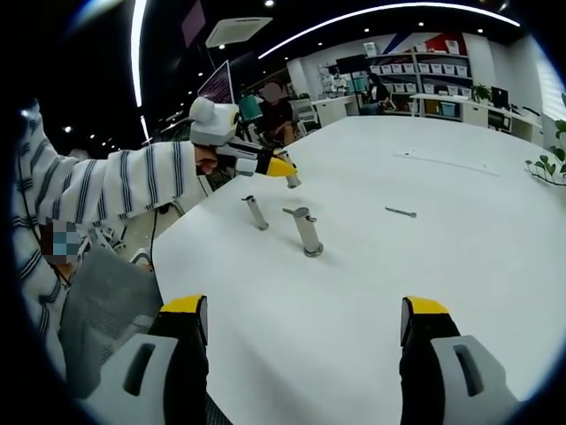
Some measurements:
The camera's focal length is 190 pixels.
Which object, the loose cotter pin at pixel (x=401, y=212) or the point at (x=271, y=71), has more distance to the camera? point at (x=271, y=71)
What's the straight distance from the loose cotter pin at pixel (x=401, y=212) over to the point at (x=392, y=93) (inches)? Number only. 208
Distance of the point at (x=222, y=194) from the lens (inches)? Number only. 20
What's farther from the viewpoint: the point at (x=204, y=294) or the point at (x=392, y=93)? point at (x=392, y=93)
